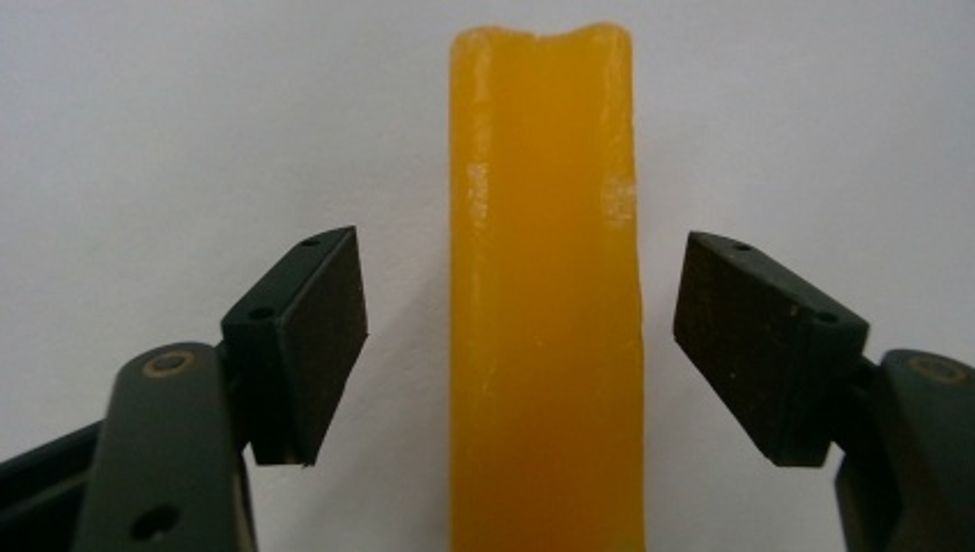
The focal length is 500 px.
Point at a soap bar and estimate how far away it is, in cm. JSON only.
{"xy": [546, 311], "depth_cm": 7.4}
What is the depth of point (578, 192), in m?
0.08
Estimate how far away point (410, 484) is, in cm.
13.7
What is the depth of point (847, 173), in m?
0.14
